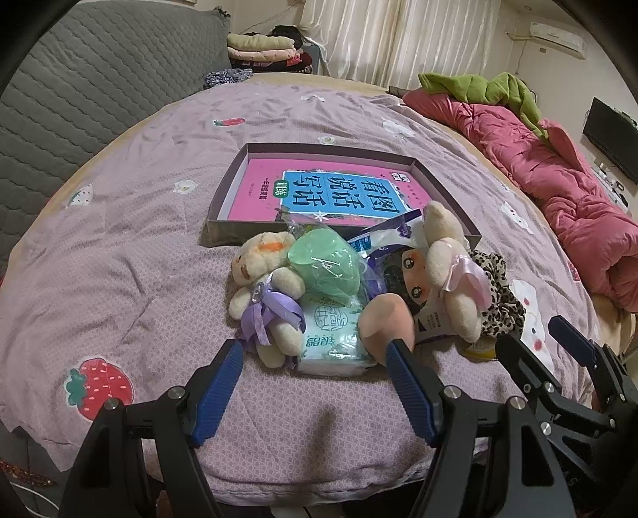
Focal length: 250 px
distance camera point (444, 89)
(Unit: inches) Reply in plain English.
The z-distance from the camera to point (444, 89) is 28.3 inches.

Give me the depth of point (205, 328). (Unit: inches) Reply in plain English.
In camera coordinates, point (205, 328) has a depth of 6.9 inches.

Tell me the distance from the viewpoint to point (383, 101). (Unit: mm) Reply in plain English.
From the viewpoint of this photo, point (383, 101) is 754 millimetres away.

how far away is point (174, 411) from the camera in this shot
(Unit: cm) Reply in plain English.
The distance from the camera to point (174, 411) is 6.1 centimetres.

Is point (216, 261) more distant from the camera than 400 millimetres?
No

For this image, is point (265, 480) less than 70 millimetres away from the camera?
No

